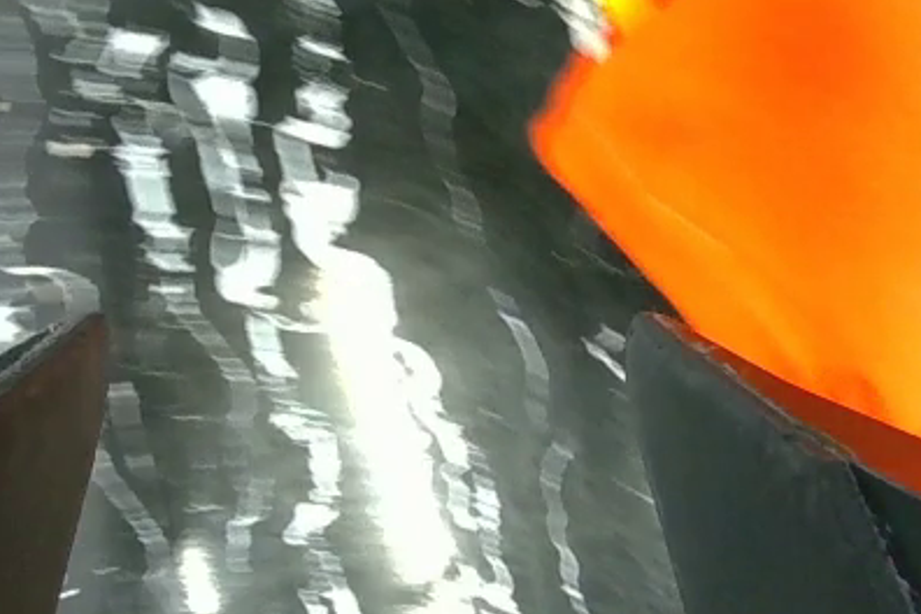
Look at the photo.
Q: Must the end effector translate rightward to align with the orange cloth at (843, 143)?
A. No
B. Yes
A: B
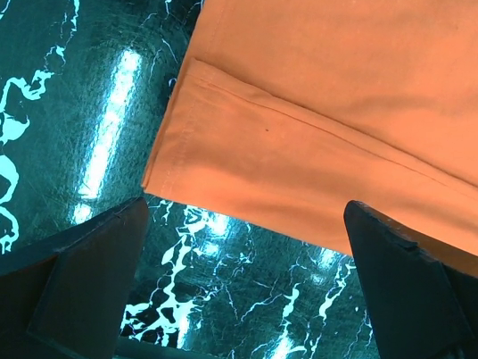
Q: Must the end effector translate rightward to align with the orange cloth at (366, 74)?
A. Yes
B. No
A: A
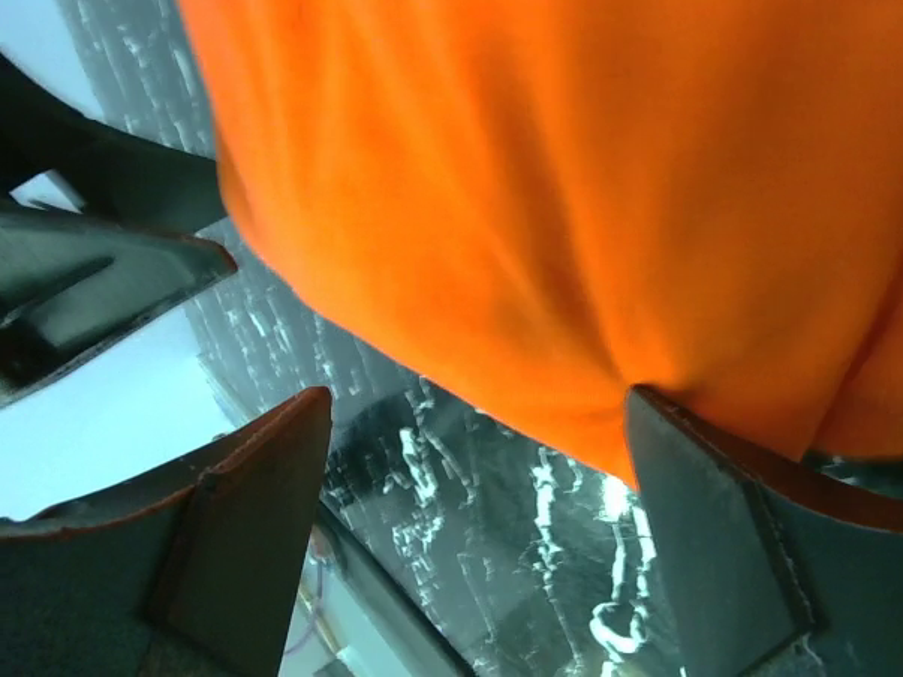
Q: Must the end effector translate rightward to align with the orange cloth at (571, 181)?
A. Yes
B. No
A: A
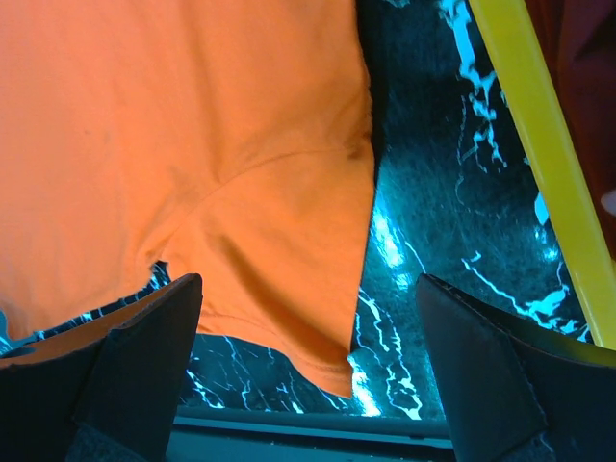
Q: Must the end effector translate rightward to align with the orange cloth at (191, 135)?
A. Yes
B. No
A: B
